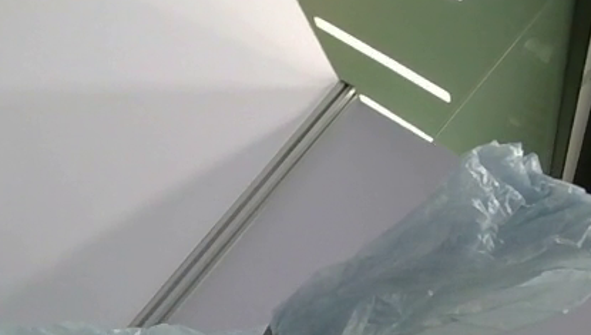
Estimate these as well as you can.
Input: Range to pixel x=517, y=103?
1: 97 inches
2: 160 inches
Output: 1: 97 inches
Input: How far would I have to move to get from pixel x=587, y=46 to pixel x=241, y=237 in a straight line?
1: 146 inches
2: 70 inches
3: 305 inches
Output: 2: 70 inches
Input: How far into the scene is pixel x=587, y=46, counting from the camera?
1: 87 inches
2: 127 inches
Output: 1: 87 inches
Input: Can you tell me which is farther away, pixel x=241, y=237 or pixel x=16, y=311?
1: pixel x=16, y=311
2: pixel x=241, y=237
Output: 2: pixel x=241, y=237
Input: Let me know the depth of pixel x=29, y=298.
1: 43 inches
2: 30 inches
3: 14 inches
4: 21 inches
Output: 2: 30 inches
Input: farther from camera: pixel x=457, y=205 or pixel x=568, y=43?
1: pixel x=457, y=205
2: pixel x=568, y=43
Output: 2: pixel x=568, y=43
